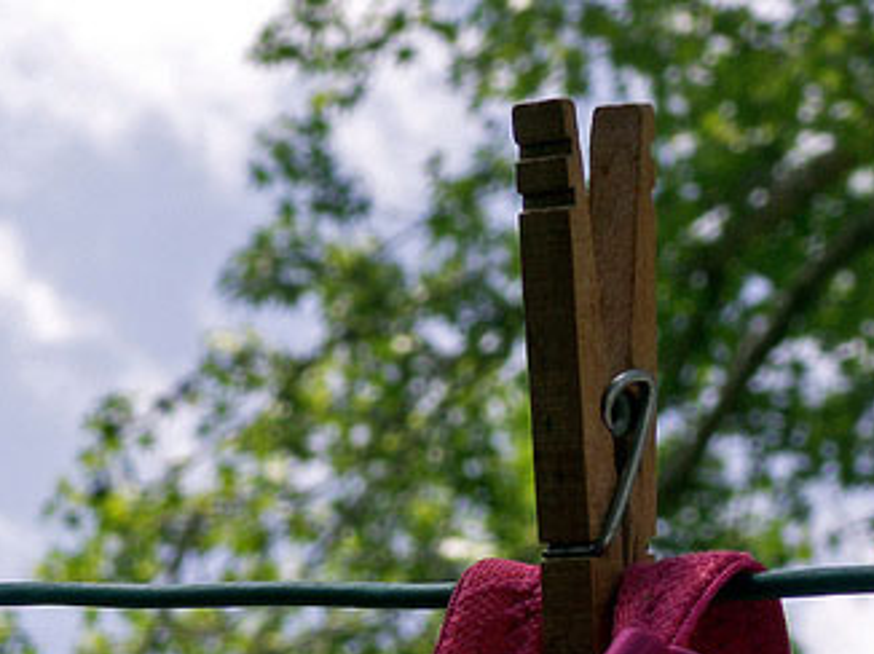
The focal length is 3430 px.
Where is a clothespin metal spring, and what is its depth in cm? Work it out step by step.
Pixel: (631, 430)
Edges: (588, 556), (644, 371)
Apparent size = sqrt((644 - 588)^2 + (556 - 371)^2) = 193 px
True size ≈ 2.2 cm
Depth = focal length * true size / apparent size = 3430 * 2.2 / 193 = 39.1 cm
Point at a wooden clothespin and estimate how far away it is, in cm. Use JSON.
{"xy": [591, 368], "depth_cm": 38.8}
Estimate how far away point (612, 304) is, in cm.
39.7
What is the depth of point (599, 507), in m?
0.393
